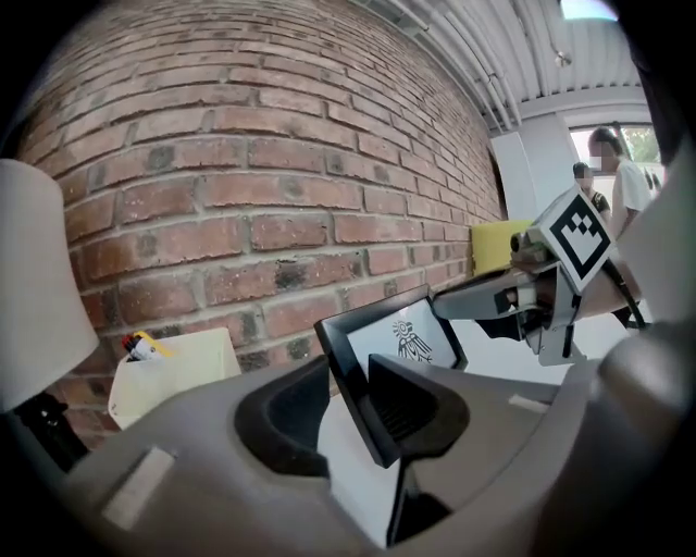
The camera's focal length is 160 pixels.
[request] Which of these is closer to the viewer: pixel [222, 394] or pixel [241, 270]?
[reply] pixel [222, 394]
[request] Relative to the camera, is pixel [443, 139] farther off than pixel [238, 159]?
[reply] Yes
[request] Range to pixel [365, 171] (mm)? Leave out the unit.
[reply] 272
